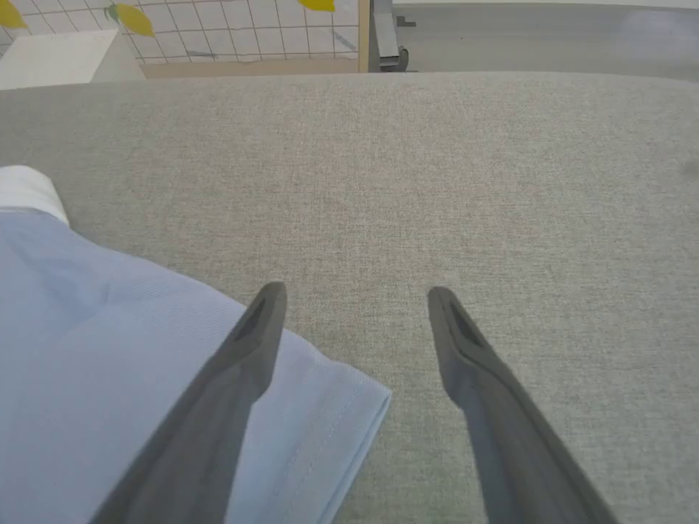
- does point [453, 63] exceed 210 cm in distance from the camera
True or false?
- false
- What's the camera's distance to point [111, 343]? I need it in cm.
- 13.1 cm.
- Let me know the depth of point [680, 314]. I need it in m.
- Looks like 0.157 m.
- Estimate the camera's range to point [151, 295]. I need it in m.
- Close to 0.146 m.
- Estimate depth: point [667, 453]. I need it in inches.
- Somewhere near 5.1 in.
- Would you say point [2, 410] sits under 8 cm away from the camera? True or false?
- false
